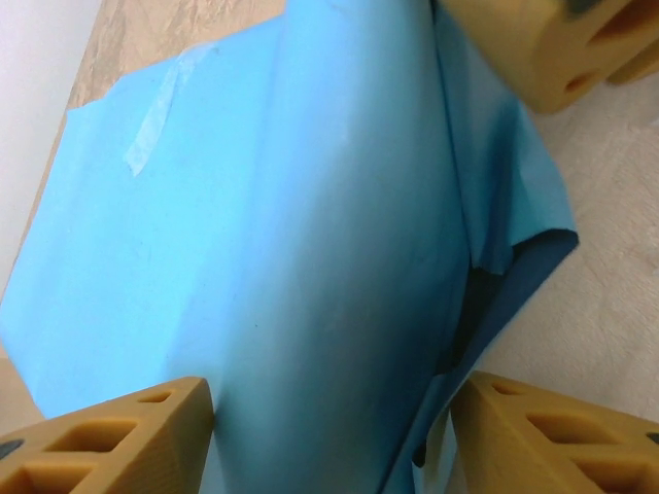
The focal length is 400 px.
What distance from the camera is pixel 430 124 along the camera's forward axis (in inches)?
2.94

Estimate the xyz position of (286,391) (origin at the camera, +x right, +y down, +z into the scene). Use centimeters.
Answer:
(-0.7, 2.7, 7.4)

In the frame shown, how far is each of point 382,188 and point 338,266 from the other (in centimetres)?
1.6

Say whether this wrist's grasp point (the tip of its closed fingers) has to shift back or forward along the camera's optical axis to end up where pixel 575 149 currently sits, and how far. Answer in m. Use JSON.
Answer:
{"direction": "forward", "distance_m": 0.027}

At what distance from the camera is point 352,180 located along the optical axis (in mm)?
71

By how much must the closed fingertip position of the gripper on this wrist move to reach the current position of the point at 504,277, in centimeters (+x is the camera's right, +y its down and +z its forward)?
(4.2, -2.6, 0.3)

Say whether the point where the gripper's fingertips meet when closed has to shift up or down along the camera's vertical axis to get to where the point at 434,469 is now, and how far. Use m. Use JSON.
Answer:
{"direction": "down", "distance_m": 0.027}

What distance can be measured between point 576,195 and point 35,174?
61.4 cm

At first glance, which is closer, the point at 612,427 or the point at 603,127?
the point at 612,427

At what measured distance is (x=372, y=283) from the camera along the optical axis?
7.4cm

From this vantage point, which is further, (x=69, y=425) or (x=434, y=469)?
(x=434, y=469)

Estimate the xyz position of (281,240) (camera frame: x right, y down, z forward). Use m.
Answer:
(-0.008, -0.001, 0.074)

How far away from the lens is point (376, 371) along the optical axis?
0.080 m

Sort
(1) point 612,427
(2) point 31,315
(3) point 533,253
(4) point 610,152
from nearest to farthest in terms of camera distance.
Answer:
(1) point 612,427
(3) point 533,253
(4) point 610,152
(2) point 31,315

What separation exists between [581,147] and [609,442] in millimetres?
89

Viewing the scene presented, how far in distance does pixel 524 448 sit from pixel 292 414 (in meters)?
0.039

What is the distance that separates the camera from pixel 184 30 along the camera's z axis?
312mm

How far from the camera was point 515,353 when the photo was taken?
0.120 metres

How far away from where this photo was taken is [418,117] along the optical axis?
7.3 cm

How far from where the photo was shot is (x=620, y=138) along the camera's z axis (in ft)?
0.372

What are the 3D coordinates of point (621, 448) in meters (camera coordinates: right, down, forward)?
(0.044, 0.030, 0.059)

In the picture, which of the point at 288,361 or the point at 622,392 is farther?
the point at 622,392

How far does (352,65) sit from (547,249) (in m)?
0.062

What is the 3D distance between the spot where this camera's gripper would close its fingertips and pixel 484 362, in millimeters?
59

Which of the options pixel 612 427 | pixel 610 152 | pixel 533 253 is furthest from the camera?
pixel 610 152

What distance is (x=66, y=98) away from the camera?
0.514m

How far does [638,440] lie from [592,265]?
63mm
